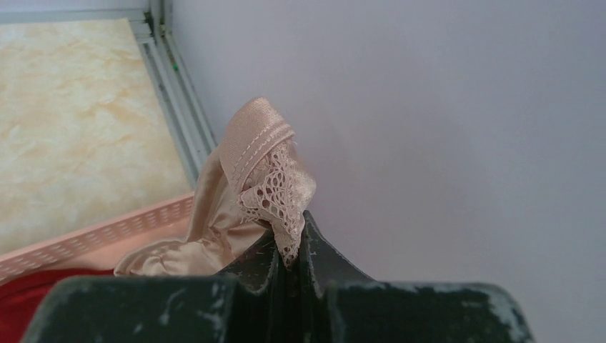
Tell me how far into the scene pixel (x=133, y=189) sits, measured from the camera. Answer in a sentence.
The estimated depth of pixel (x=133, y=189) from the camera is 41.5cm.
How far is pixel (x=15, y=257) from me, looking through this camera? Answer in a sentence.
The camera sees pixel (x=15, y=257) at a depth of 28.3cm.
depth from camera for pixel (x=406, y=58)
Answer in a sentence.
The distance from the camera to pixel (x=406, y=58) is 18.3cm.
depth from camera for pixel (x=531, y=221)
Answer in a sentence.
The camera is separated from pixel (x=531, y=221) by 15.5cm.
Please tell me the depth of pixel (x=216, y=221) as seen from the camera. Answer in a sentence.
Pixel (x=216, y=221) lies at roughly 16.4cm from the camera.
